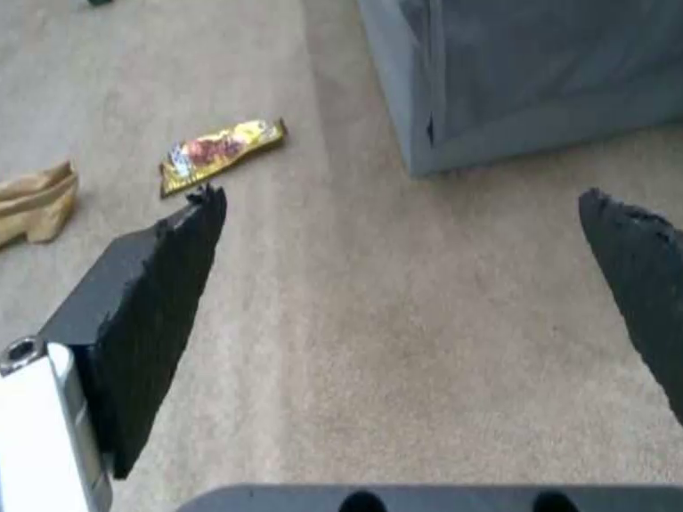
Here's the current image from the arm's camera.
What would you say the width of the wrapper is? Use a full sentence.
Answer:
The wrapper measures 6.6 centimeters across.
Report the point-to-point distance between the paper bag and the wrapper. Use a full sentence.
Answer:
The paper bag and the wrapper sit about 29.4 centimeters from each other.
